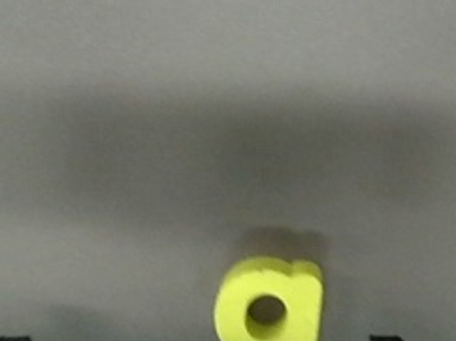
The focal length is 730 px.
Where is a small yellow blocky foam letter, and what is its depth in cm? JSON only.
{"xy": [270, 298], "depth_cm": 17.7}
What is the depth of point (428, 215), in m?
0.175
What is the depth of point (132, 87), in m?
0.172
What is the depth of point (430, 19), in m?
0.166
